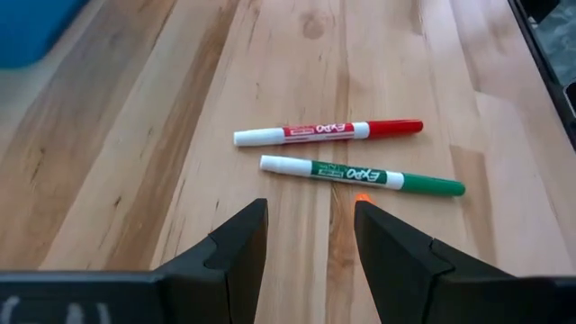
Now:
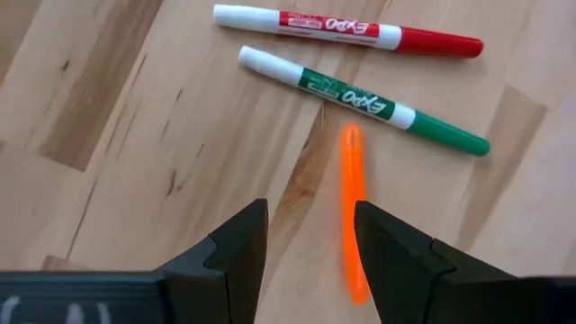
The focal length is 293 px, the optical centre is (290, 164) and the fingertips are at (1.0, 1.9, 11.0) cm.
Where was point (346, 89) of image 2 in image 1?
[347, 168]
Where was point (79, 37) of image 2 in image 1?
[128, 177]
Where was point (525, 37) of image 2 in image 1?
[443, 114]
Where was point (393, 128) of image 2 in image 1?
[391, 190]
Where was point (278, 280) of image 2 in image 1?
out of view
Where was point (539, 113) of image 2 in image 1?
[480, 158]
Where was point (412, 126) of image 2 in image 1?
[404, 184]
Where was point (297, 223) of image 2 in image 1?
[349, 296]
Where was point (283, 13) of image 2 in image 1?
[285, 128]
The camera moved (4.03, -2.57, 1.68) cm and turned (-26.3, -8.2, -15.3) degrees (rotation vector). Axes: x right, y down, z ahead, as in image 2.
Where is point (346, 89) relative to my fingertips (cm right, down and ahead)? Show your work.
Match in image 1: (347, 168)
Lens distortion: small
Corrected for the turn = (347, 168) rotated by (26.3, 8.2, 15.3) degrees = (416, 47)
Disparity in x = 416 - 346 = 70 px
Pixels from centre = 416 - 290 = 126 px
Depth = (focal length * move right - pixels from centre * move ahead) / disparity = (293 * 4.03 - 126 * 1.68) / 70 = (1180.79 - 211.68) / 70 = 969.11 / 70 = 13.8 cm
Right of the camera = (x - centre x) * depth / focal length = (346 - 290) * 13.8 / 293 = 2.6 cm
Down from the camera = (y - centre y) * depth / focal length = (89 - 164) * 13.8 / 293 = -3.5 cm
Offset = (right, down, depth) - fingertips = (2.6, -3.5, 13.8) - (1.0, 1.9, 11.0) = (1.6, -5.4, 2.8) cm
Between the fingers? no
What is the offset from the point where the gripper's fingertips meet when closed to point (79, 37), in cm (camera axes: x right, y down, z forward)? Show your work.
Match in image 1: (128, 177)
Lens distortion: small
Corrected for the turn = (128, 177) rotated by (26.3, 8.2, 15.3) degrees = (184, -2)
Disparity in x = 184 - 79 = 105 px
Pixels from centre = 184 - 290 = -106 px
Depth = (focal length * move right - pixels from centre * move ahead) / disparity = (293 * 4.03 - (-106) * 1.68) / 105 = (1180.79 - (-178.08)) / 105 = 1358.87 / 105 = 12.9 cm
Right of the camera: about -9.4 cm
Down from the camera: about -5.7 cm
Offset = (right, down, depth) - fingertips = (-9.4, -5.7, 12.9) - (1.0, 1.9, 11.0) = (-10.4, -7.6, 1.9) cm
Between the fingers? no
